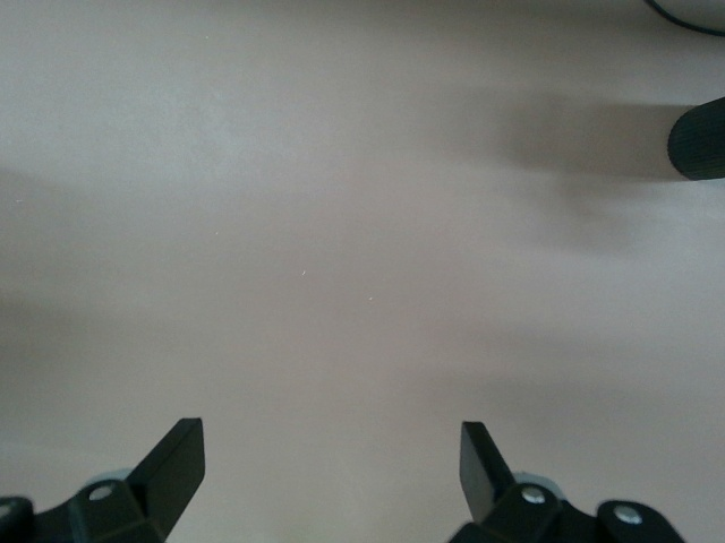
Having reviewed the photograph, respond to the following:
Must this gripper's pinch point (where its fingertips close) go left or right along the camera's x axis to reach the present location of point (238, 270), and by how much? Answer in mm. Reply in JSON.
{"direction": "left", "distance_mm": 165}

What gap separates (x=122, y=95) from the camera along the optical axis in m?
0.58

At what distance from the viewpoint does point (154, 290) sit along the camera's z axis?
24.19 inches

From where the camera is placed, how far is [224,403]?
0.64 m

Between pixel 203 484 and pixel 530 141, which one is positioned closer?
pixel 530 141

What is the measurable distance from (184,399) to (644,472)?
67.9 cm

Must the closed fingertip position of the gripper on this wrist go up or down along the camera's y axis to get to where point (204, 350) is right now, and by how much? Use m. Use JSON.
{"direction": "down", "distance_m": 0.050}

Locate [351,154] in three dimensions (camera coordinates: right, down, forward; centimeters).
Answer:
(-1.8, -15.8, 58.1)

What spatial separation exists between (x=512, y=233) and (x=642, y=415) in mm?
327

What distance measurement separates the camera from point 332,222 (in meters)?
0.59

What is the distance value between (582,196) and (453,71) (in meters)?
0.24

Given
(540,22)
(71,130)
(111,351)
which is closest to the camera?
(540,22)

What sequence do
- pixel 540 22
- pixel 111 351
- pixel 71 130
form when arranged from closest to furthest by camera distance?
pixel 540 22 < pixel 71 130 < pixel 111 351

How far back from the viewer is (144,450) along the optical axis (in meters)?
0.65

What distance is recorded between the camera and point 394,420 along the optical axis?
632 mm

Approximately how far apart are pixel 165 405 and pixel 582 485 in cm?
62.4

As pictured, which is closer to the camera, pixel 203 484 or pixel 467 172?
pixel 467 172

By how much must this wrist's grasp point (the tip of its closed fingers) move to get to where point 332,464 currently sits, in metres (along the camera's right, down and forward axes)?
(-0.038, 0.223, 0.481)

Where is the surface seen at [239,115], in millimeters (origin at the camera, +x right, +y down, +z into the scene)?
(-166, -208, 577)

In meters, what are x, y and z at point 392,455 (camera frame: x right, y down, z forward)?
(0.040, 0.267, 0.640)

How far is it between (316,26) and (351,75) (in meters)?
0.07

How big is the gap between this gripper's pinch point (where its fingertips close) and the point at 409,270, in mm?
447

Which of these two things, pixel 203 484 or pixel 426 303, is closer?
pixel 426 303

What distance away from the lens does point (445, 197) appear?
23.05 inches

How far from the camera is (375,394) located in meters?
0.63

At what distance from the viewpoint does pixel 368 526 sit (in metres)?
0.66

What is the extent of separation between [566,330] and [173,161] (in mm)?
587
